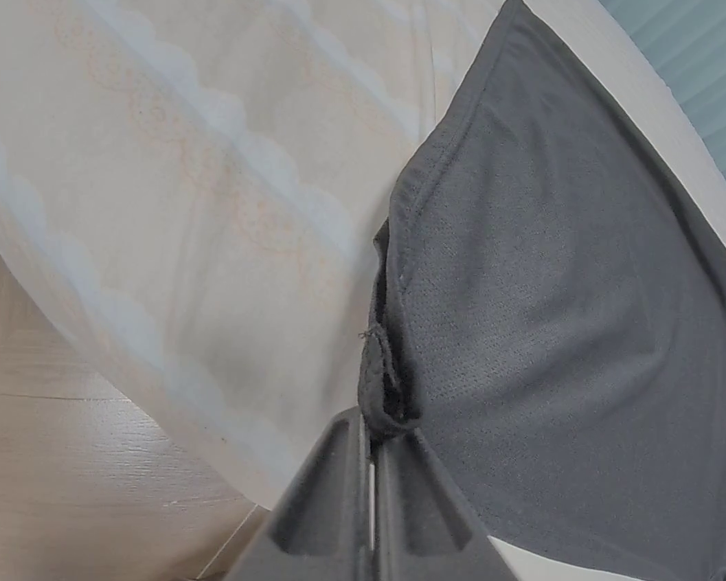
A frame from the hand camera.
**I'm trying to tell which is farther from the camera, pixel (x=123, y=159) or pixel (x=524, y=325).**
pixel (x=524, y=325)

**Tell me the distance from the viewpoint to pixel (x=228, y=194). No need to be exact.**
11 cm

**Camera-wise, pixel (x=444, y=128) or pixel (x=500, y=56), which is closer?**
pixel (x=444, y=128)

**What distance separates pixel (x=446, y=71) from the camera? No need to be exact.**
19 cm

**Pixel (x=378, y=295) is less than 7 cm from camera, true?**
no

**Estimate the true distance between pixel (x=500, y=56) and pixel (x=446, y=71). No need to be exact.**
8 cm

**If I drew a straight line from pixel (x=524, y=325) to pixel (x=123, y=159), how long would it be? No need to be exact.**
18 cm

